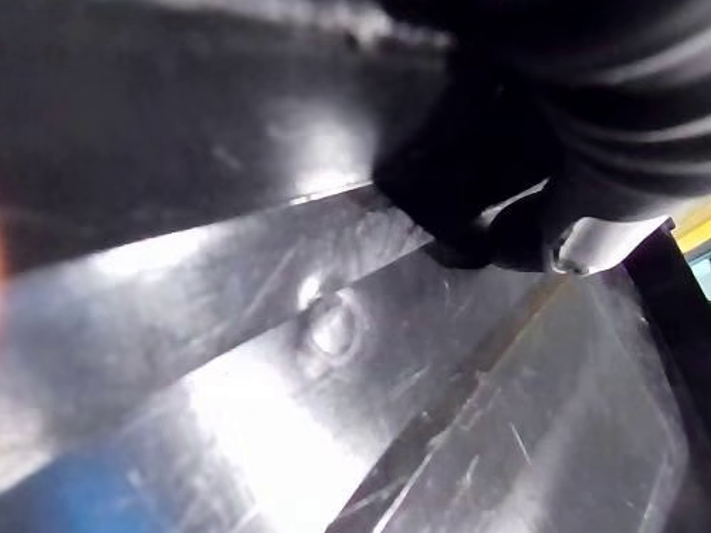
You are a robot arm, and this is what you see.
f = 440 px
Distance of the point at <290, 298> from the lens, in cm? 7.1 centimeters
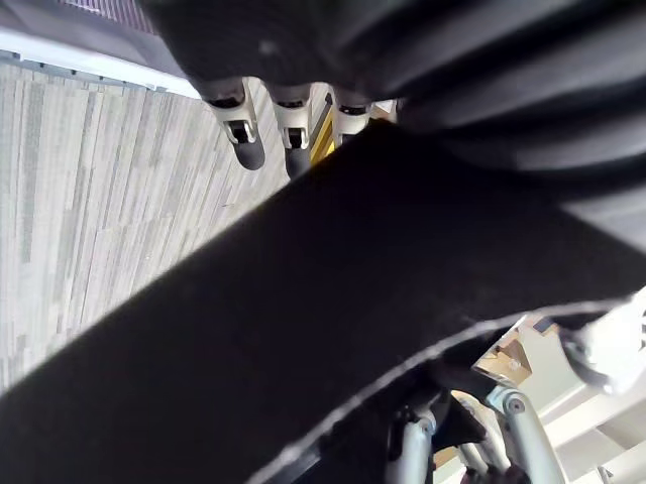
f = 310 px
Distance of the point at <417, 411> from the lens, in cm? 15.9 centimeters
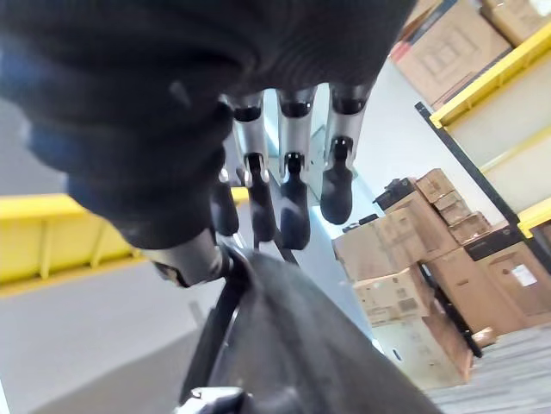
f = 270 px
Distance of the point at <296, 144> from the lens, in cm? 16.7 centimeters
